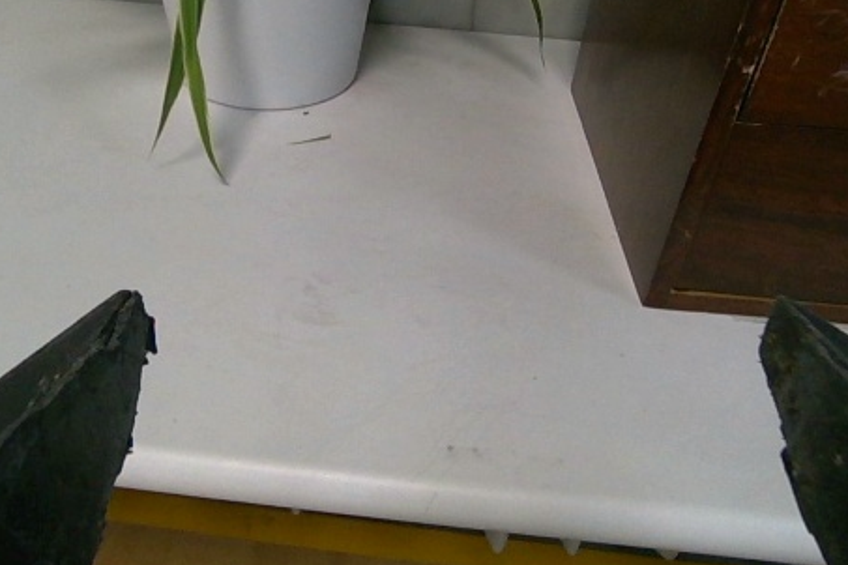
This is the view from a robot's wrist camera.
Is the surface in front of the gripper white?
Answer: Yes, it's white.
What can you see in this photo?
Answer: A potted plant, a brown wooden cabinet or box, a white surface and two dark gripper jaws.
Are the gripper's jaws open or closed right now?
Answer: The gripper is open, with its two jaws spread wide apart.
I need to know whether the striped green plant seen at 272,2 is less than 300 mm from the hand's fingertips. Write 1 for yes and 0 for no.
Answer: 0
